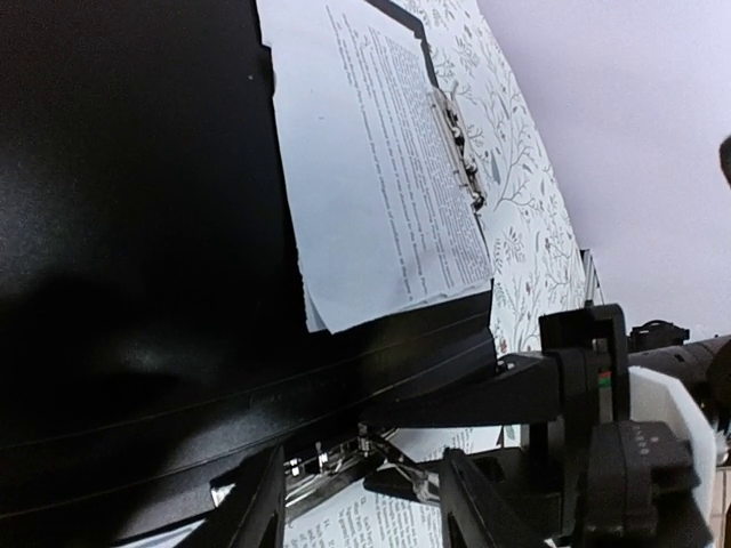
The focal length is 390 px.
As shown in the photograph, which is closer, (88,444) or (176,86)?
(88,444)

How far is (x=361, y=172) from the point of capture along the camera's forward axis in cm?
18.4

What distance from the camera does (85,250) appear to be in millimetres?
91

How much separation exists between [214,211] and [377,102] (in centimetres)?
12.4

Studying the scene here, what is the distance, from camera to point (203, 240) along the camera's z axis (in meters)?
0.12

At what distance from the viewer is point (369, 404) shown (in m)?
0.16

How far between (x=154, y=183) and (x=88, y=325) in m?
0.05

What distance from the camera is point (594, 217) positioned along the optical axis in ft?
1.75

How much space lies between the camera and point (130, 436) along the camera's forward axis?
0.301 ft

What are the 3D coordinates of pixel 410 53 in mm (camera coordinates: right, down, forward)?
(35, -153, 247)

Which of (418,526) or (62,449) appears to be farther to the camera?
(418,526)

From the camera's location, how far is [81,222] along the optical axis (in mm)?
91

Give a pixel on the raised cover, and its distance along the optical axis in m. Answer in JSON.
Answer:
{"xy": [126, 228], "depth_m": 0.101}

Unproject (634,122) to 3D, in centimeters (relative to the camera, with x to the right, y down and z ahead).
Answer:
(37.2, -20.0, 41.6)

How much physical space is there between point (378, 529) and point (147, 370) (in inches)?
5.09

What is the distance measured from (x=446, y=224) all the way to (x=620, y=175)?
413mm

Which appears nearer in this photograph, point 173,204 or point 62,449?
point 62,449

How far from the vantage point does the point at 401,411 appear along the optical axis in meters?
0.14
